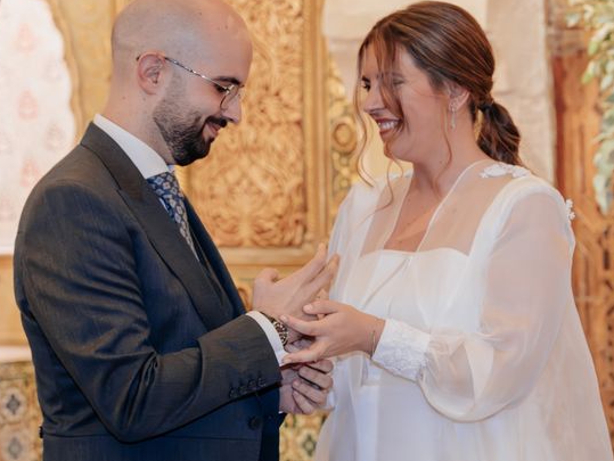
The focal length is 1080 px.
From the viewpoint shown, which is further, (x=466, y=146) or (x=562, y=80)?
(x=562, y=80)

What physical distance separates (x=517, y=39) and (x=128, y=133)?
245 centimetres

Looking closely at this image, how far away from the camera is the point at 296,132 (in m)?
5.04

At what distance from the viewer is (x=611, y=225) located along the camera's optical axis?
174 inches

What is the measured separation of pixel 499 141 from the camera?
2813 mm

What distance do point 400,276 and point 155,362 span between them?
32.7 inches

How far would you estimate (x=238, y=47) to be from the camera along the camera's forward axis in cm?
235

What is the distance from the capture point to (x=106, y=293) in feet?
6.52

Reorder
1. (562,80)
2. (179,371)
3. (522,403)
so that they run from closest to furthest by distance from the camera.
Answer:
(179,371)
(522,403)
(562,80)

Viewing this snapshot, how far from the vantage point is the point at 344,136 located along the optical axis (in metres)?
4.90

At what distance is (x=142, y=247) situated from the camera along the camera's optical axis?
2119mm

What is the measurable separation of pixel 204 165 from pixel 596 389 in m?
2.97

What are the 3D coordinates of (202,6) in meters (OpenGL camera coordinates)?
(-0.22, 0.48, -2.31)

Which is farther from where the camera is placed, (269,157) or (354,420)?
(269,157)

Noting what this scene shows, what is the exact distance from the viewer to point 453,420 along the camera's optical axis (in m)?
2.48

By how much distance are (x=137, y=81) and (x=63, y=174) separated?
0.28 meters

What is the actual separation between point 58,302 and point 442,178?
1119 millimetres

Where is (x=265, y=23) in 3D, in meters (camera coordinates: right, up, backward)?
(-0.19, 0.97, -5.04)

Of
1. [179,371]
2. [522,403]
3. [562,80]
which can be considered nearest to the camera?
[179,371]

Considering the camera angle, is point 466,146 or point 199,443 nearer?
point 199,443

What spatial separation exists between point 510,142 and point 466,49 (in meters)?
0.30

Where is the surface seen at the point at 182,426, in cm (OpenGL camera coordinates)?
(-25, -39, -216)

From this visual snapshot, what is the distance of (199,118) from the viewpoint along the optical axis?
7.53ft
